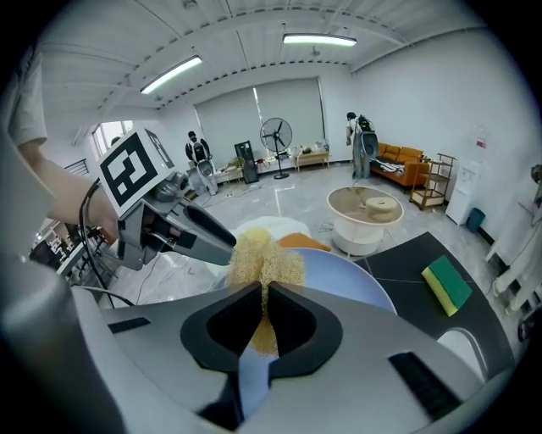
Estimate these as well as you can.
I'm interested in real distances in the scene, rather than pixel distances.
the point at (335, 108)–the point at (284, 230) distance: 3.58 metres.
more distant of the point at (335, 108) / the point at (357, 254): The point at (335, 108).
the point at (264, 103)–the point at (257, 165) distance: 1.65 metres.
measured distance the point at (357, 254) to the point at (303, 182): 1.93 metres.
